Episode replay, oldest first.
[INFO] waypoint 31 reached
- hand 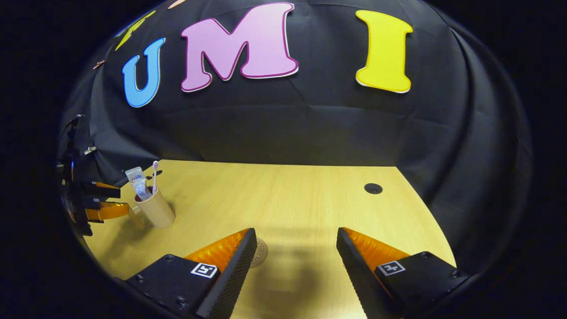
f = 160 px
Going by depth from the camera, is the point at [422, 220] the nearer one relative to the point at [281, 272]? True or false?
False
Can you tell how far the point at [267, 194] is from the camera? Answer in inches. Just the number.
17.0
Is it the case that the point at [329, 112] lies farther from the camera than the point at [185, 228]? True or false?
True
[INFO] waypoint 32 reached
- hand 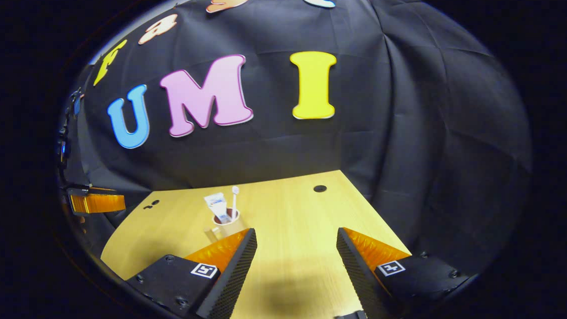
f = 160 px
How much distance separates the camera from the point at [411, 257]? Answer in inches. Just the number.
2.2
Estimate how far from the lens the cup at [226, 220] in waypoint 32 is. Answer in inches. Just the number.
15.0
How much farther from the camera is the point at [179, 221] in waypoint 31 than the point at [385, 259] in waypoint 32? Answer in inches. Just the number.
9.8
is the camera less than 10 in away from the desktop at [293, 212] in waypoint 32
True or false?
False
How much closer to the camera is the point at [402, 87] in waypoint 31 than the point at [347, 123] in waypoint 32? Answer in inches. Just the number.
11.9
